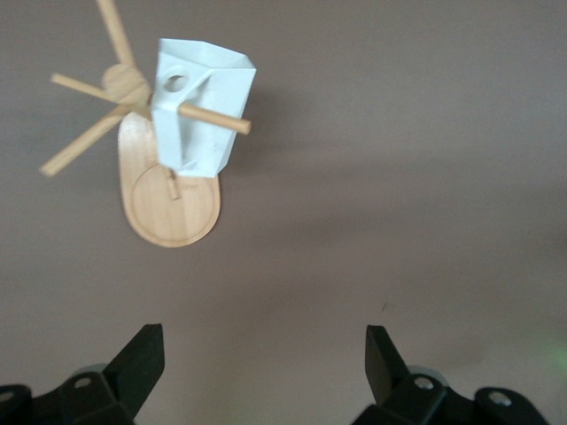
### How much distance separates the camera from the rack near x=169, y=199?
A. 0.51 m
B. 0.31 m
C. 0.19 m
A. 0.51 m

### Quick one: the surface at x=250, y=57 or the cup near x=226, y=90, which is farther out from the camera?
A. the cup near x=226, y=90
B. the surface at x=250, y=57
B. the surface at x=250, y=57

### distance the surface at x=9, y=150 and the cup near x=226, y=90
A. 1.12 m
B. 1.97 m
C. 0.37 m
D. 0.64 m
C. 0.37 m

### Compare the depth of the surface at x=545, y=378 and the surface at x=402, y=131. Which is farther?
A. the surface at x=545, y=378
B. the surface at x=402, y=131
A. the surface at x=545, y=378

